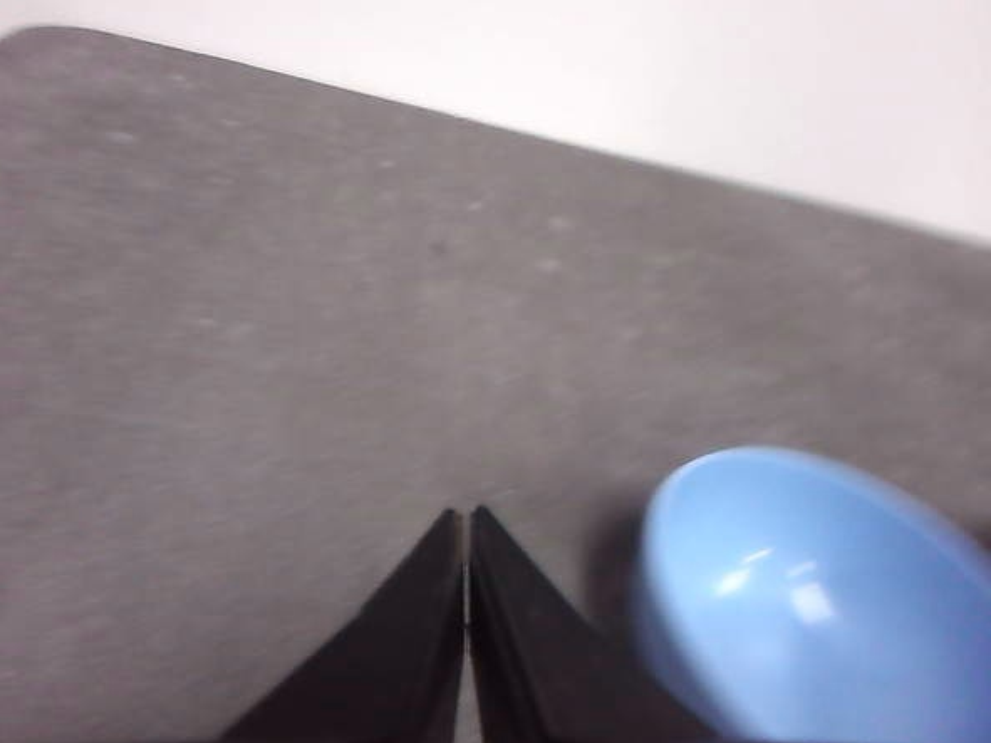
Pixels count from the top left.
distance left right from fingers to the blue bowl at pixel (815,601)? It comes to 5.2 inches right.
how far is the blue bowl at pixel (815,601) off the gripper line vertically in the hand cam Move 4.8 inches down.
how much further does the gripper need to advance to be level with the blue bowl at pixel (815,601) Around 5.3 inches to go.
